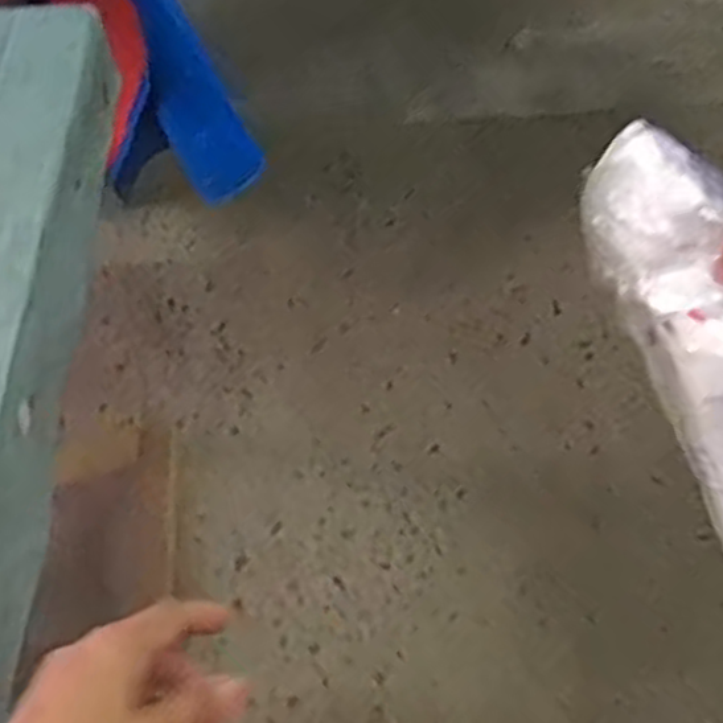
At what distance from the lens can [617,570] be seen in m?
1.492

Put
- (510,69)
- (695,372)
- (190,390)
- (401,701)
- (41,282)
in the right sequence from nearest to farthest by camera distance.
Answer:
(695,372) → (41,282) → (401,701) → (190,390) → (510,69)

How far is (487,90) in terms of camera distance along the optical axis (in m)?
2.036

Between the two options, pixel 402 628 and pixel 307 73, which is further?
pixel 307 73

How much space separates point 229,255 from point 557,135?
747 mm

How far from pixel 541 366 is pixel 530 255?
0.666 feet

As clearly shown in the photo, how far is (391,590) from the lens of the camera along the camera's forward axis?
1.446m

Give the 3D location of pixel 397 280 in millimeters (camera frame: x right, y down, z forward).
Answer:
(62, -141, 1696)

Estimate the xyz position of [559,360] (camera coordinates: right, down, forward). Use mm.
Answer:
(326, -4, 1617)

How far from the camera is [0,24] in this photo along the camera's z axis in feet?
2.559

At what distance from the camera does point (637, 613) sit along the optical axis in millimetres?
1468

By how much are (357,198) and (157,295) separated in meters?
0.399

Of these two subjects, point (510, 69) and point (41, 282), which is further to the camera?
point (510, 69)

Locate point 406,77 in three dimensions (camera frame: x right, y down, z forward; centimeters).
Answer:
(9.4, -59.2, 200.2)

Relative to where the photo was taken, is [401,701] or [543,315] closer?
[401,701]

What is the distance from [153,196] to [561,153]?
85.8cm

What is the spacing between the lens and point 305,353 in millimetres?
1668

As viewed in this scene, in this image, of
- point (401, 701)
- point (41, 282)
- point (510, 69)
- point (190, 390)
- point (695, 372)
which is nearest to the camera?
point (695, 372)

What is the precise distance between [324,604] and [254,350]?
1.492 feet

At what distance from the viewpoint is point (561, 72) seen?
2031 mm

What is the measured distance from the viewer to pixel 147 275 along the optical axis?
1.694 metres

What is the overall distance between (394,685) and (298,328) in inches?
23.74

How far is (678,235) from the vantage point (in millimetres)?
496
